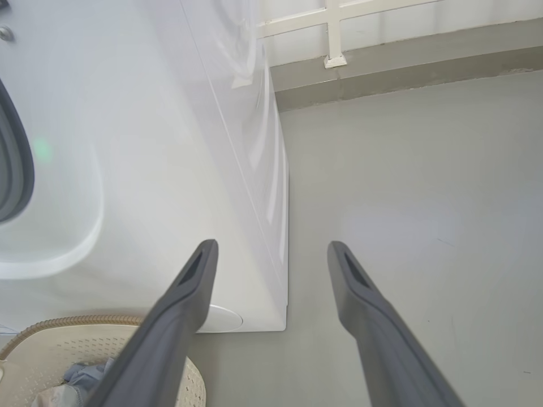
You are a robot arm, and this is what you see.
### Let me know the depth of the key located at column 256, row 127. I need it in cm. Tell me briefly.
I don't see the key anywhere in the frame.

### Depth of the spot at column 256, row 314 from the viewer? I need it in cm. Use a full sentence.
The image puts the spot at column 256, row 314 at a depth of 35.7 cm.

### The spot at column 49, row 251 to the raised kerb located at column 412, row 74, how far? I need it in cm. Use a full sentence.
A straight line from the spot at column 49, row 251 to the raised kerb located at column 412, row 74 would be 91.5 cm long.

